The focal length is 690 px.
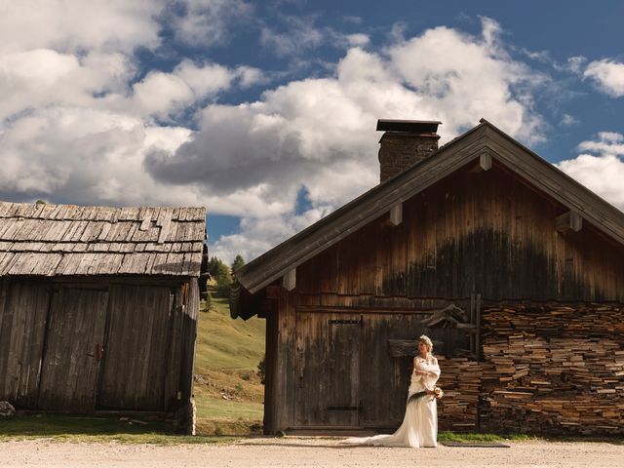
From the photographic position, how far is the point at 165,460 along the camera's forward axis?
8875 millimetres

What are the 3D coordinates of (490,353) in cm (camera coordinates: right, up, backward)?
(324, -216, -1242)

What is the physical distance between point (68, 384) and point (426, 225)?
8373 millimetres

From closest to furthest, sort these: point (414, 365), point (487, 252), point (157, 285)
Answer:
point (414, 365)
point (487, 252)
point (157, 285)

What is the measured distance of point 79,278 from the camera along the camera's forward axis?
49.0ft

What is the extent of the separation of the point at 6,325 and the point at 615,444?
12.4 meters

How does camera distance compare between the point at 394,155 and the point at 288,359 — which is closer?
the point at 288,359

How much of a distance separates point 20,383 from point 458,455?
9786 mm

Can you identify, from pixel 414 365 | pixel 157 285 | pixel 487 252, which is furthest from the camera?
pixel 157 285

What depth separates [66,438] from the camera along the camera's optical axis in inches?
459

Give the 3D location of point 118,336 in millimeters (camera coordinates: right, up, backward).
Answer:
(-4246, -2257, -15055)

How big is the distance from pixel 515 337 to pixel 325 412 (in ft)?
12.2

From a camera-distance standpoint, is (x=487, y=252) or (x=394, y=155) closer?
(x=487, y=252)

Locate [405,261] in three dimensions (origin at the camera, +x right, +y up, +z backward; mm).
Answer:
(1722, -514, -12688)

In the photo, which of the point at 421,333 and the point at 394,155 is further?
the point at 394,155

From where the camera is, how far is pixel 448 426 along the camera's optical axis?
12273 millimetres

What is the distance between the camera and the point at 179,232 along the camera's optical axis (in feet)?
52.9

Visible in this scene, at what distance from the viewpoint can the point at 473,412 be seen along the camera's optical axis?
40.4 ft

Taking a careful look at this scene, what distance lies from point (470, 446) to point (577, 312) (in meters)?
3.64

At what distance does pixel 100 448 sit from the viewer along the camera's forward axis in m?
10.3

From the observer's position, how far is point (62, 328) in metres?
15.0

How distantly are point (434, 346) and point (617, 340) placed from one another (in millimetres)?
3390

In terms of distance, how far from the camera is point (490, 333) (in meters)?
12.6
